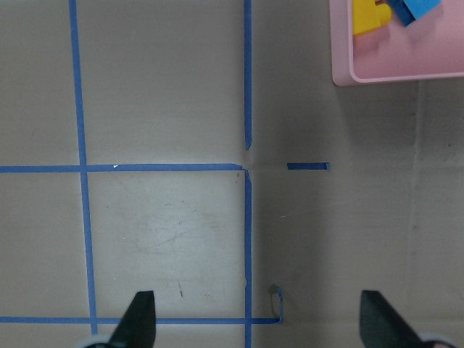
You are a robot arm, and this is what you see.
fingertip-to-yellow block distance: 40.4 centimetres
the pink box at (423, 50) along-axis distance ahead of gripper: 32.4 centimetres
fingertip aim correction toward the pink box: Right 24.4 centimetres, up 19.3 centimetres
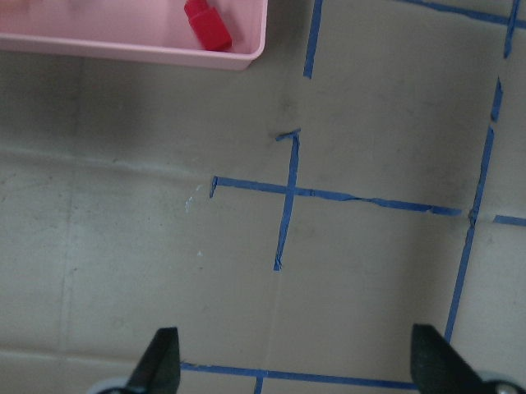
fingertip-to-pink box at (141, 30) distance: 38.6 centimetres
the red block along-axis distance ahead of gripper: 26.3 centimetres
fingertip aim correction toward the red block: Left 7.2 centimetres, up 21.0 centimetres
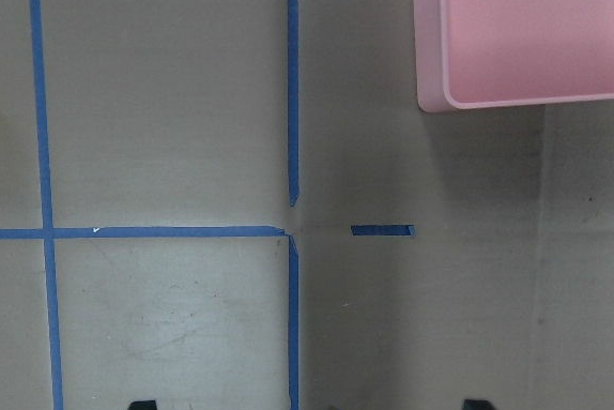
fingertip-to-pink box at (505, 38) distance: 43.0 centimetres
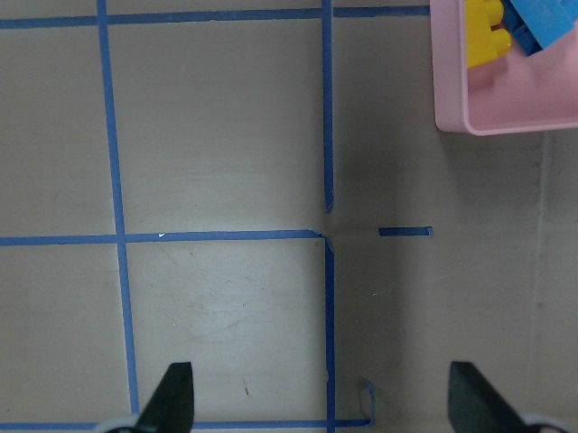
fingertip-to-pink box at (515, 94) distance: 41.9 centimetres
